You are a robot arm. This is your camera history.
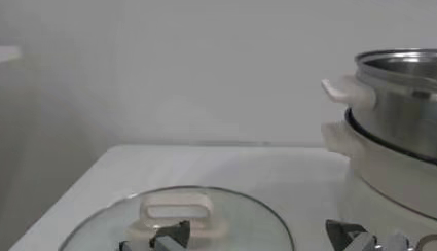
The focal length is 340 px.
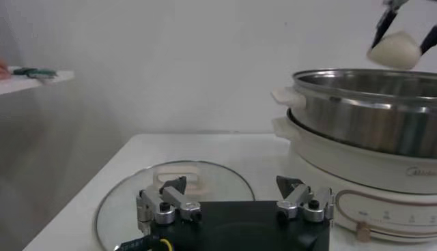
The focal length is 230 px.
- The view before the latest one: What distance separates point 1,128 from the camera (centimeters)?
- 79.5 cm
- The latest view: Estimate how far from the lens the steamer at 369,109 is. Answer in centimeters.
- 27.7 cm
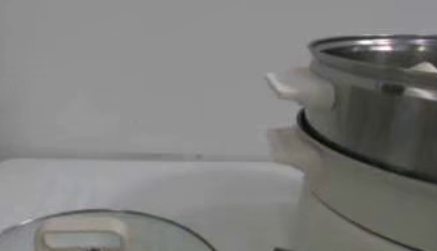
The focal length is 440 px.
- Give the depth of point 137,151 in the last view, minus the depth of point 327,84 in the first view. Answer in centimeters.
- 34.6 cm
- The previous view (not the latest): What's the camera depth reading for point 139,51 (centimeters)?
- 66.6 cm
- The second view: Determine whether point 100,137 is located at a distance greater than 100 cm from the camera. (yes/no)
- No
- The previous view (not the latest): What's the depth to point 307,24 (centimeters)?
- 61.6 cm
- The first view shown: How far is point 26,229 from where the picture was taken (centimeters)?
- 88.7 cm
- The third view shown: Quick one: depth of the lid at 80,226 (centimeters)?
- 37.1 cm
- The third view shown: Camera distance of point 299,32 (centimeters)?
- 68.9 cm
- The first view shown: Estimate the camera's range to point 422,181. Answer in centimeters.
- 29.8 cm
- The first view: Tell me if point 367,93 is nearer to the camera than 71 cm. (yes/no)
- Yes
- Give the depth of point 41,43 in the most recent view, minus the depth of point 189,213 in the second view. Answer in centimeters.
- 51.3 cm
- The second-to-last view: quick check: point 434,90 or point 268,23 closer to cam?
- Point 434,90
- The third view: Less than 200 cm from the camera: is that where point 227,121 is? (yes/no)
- Yes
